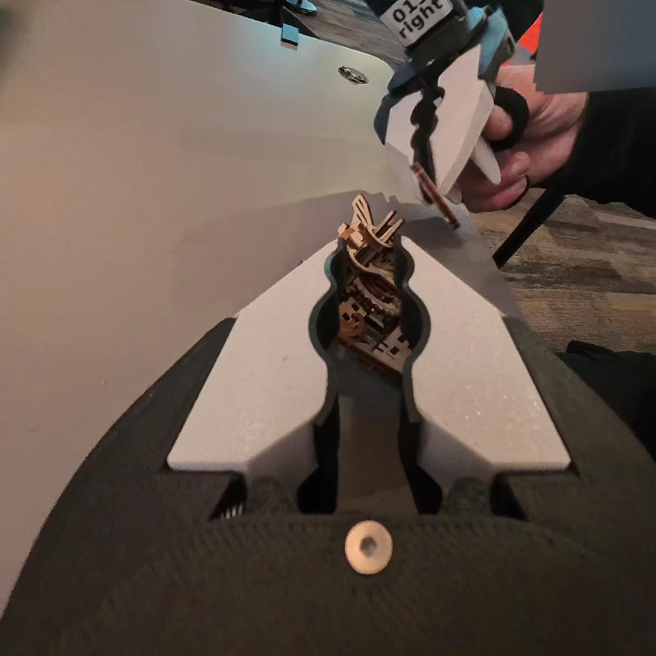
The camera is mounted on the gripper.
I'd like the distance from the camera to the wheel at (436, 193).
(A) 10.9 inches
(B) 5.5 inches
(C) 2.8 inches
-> (B) 5.5 inches
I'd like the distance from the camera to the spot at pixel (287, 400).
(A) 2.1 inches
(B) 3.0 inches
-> (B) 3.0 inches
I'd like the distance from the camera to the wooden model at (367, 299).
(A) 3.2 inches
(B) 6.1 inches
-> (B) 6.1 inches
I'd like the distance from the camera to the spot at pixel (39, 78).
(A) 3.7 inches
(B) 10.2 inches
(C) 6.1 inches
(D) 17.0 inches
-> (B) 10.2 inches
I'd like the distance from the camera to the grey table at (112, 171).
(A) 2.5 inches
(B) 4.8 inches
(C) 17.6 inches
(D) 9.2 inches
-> (D) 9.2 inches
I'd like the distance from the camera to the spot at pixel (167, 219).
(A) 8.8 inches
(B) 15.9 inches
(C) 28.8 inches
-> (A) 8.8 inches
